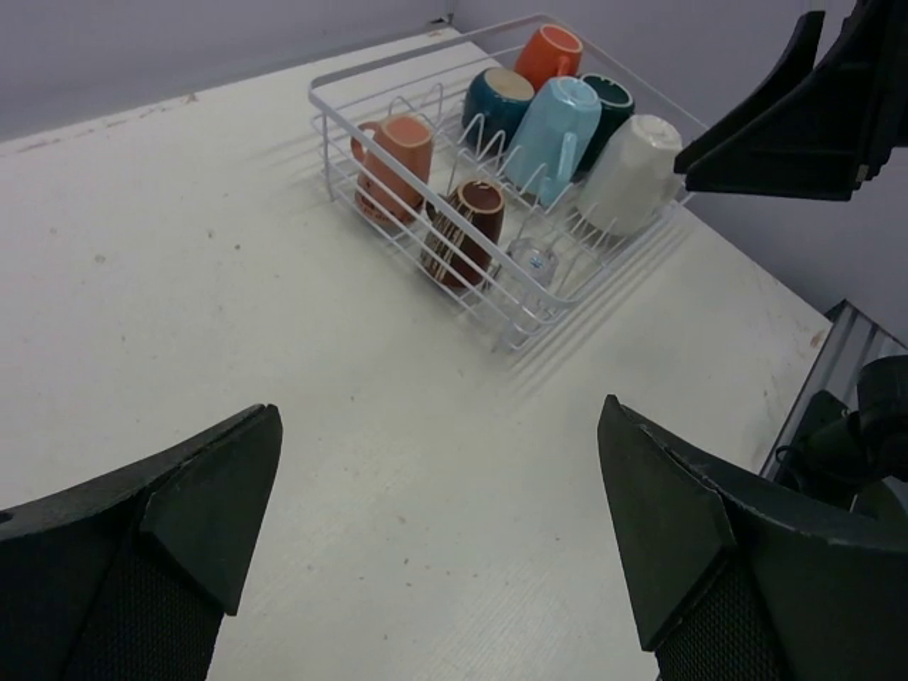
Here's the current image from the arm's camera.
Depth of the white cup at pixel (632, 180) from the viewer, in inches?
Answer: approximately 22.9 inches
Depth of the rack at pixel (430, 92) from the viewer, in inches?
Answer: approximately 27.8 inches
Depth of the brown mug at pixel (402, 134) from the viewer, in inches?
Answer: approximately 18.9 inches
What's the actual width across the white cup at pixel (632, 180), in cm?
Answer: approximately 9.4 centimetres
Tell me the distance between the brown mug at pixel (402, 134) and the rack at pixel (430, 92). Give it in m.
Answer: approximately 0.265 metres
